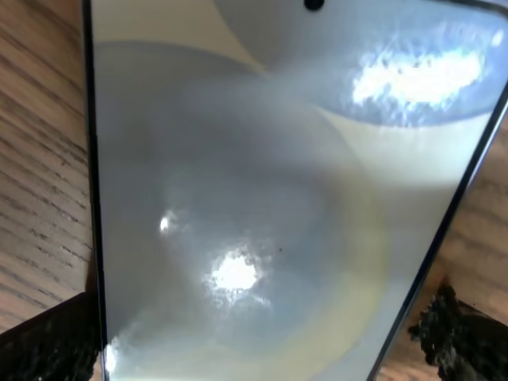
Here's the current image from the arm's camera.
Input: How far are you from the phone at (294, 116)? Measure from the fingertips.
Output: About 55mm straight-line.
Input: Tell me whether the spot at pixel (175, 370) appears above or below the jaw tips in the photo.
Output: In the photo, the spot at pixel (175, 370) is below the jaw tips.
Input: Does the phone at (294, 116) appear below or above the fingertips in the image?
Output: The phone at (294, 116) appears above the fingertips in the image.
